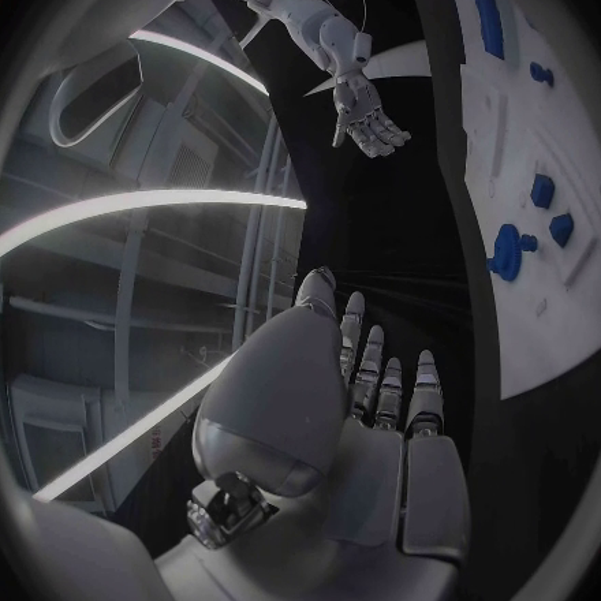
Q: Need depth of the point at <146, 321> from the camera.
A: 162.1 cm, roughly.
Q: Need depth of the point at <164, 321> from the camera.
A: 178.0 cm, roughly.
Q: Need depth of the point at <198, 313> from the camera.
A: 207.8 cm, roughly.
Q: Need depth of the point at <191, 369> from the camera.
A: 208.6 cm, roughly.
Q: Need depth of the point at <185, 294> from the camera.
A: 194.4 cm, roughly.
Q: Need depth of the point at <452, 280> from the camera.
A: 81.2 cm, roughly.
